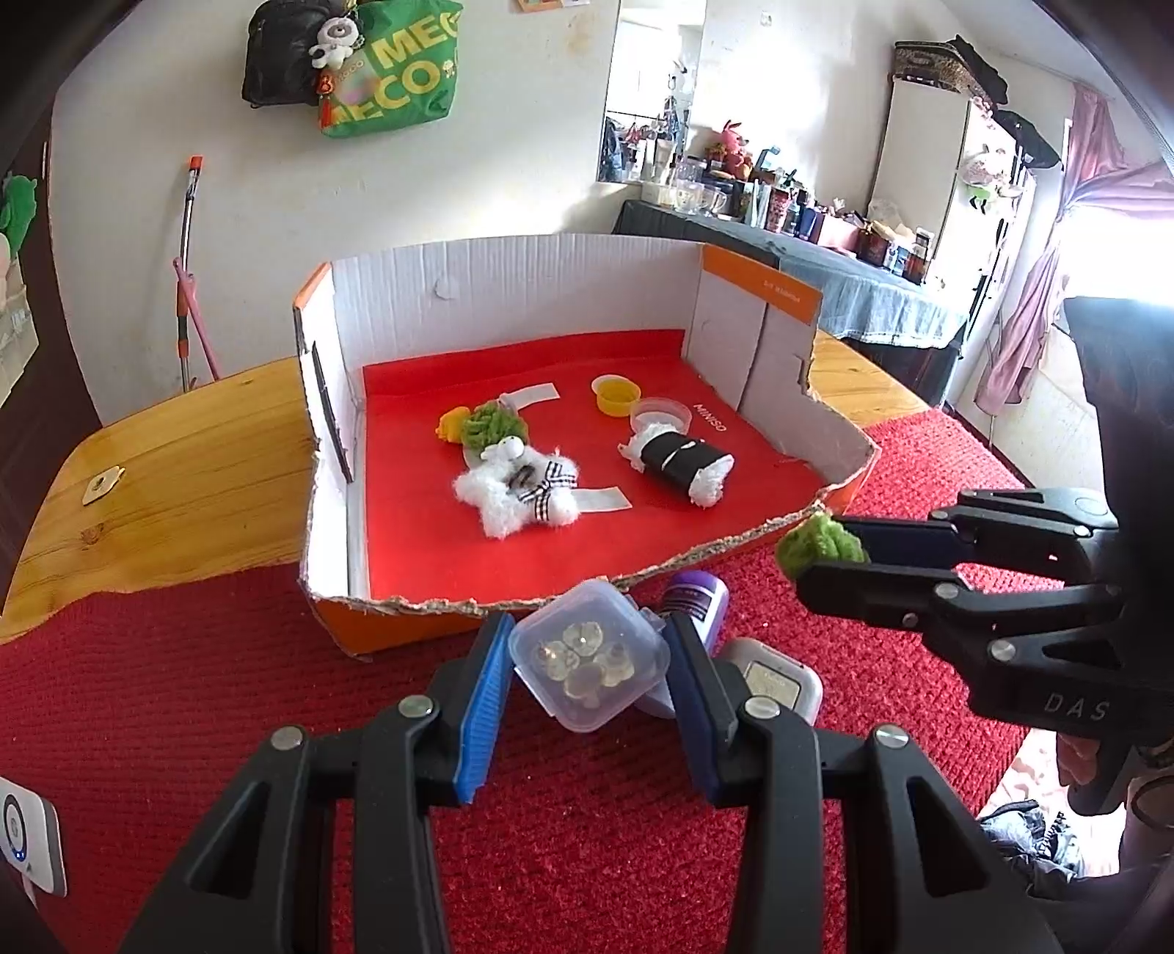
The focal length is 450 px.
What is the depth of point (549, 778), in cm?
13.8
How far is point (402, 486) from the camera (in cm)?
23.2
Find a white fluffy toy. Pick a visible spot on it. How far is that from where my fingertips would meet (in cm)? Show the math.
Where the fingertips would meet: pixel (587, 624), depth ≈ 13.1 cm
White fluffy toy: pixel (519, 485), depth ≈ 22.0 cm
Ahead = object depth - fingertip depth = 22.0 - 13.1 = 8.9 cm
Right of the fingertips ≈ -3.4 cm
Down from the fingertips ≈ -4.5 cm
Total distance = √(ahead² + right² + down²) = √(8.9² + (-3.4)² + (-4.5)²) = 10.5 cm
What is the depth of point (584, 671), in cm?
10.5
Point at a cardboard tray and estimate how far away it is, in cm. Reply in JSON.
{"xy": [401, 306], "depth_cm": 26.0}
